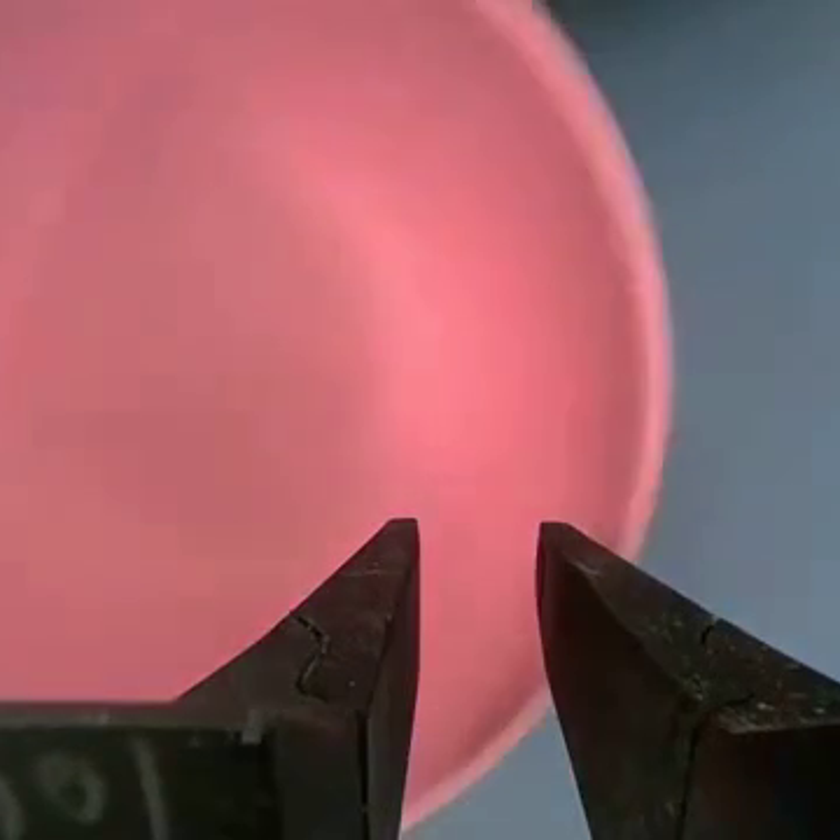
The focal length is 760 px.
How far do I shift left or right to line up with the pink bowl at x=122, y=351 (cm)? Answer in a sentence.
The TCP must translate sideways to align with the pink bowl at x=122, y=351, by 7.5 cm left.
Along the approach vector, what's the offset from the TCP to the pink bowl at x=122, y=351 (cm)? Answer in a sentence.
Along the gripper's pointing direction, the pink bowl at x=122, y=351 lies ahead of the fingertips by 7.0 cm.
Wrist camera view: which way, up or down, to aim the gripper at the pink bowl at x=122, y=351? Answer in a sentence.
Judging by the wrist camera, the tool tip reaches alignment with the pink bowl at x=122, y=351 by moving up.
